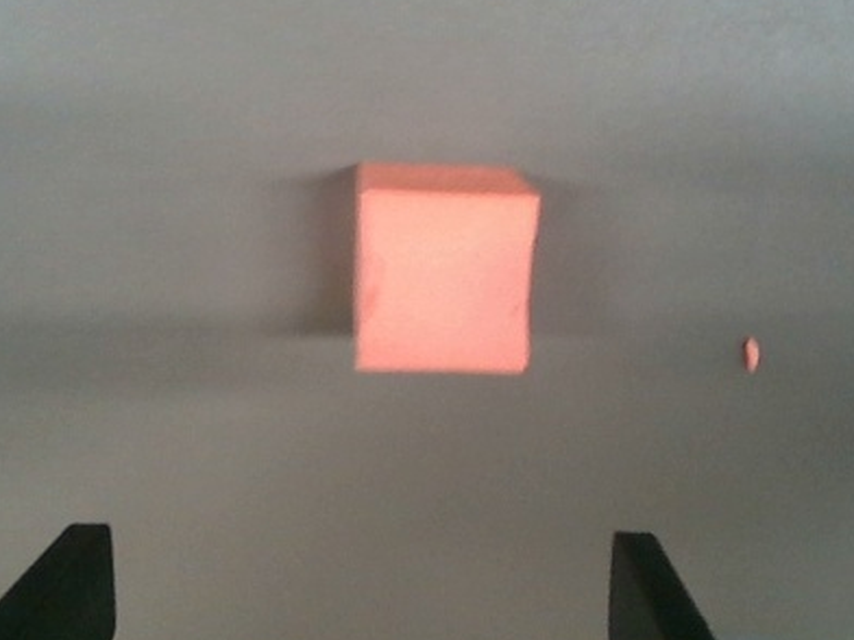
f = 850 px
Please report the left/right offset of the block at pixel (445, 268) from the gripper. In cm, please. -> right: 2.0 centimetres
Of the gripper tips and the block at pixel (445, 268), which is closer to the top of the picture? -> the block at pixel (445, 268)
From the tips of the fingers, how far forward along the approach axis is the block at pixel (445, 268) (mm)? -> 114 millimetres
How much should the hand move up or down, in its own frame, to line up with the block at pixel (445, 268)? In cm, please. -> up: 4.9 centimetres
